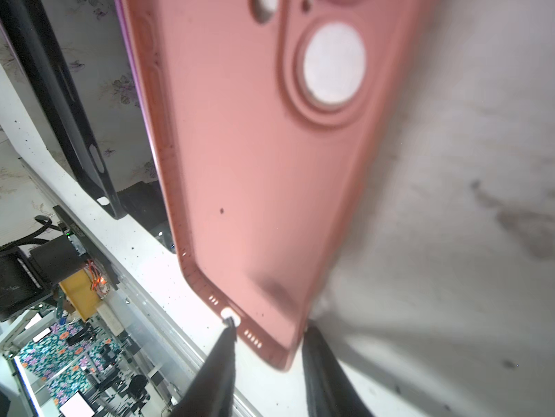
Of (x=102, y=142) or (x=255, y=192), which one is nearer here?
(x=255, y=192)

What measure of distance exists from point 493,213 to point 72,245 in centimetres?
50.3

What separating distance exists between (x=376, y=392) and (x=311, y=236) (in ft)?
0.214

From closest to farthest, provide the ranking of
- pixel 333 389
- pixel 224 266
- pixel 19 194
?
pixel 333 389 → pixel 224 266 → pixel 19 194

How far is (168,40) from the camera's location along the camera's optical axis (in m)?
0.066

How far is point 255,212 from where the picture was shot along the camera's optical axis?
0.079 m

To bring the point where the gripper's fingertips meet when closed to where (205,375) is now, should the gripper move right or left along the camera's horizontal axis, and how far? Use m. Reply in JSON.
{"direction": "left", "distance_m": 0.017}

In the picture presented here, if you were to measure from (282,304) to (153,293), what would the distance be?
0.710 ft

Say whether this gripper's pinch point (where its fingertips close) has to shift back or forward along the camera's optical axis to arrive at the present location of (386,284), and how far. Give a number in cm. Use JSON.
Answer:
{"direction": "back", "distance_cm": 3.0}

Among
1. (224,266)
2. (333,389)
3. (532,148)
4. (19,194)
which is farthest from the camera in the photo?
(19,194)

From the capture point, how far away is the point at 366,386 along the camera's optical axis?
0.299 ft

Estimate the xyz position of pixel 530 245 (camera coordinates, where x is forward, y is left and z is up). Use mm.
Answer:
(43, -44, -6)

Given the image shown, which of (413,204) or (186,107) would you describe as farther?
(186,107)

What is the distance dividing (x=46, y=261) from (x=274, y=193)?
45.4 centimetres

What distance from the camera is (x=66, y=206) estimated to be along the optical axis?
1.218 feet

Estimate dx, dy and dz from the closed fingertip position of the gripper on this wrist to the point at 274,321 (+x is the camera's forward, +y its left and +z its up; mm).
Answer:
(10, -4, 2)

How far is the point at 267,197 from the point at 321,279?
30 millimetres

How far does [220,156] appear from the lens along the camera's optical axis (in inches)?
3.01

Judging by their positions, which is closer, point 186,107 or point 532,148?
point 532,148

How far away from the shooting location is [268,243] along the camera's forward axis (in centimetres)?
8.2

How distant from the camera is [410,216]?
5.2 cm

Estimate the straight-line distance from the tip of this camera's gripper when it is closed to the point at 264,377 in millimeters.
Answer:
82

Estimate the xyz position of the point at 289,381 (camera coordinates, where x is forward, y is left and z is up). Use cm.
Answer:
(13.3, -0.6, -9.1)

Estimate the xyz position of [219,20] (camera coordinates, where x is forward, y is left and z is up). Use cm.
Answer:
(5.5, 1.4, 4.2)

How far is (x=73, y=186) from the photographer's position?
0.867 ft

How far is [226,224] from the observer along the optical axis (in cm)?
9.4

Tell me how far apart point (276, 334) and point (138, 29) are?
0.119 m
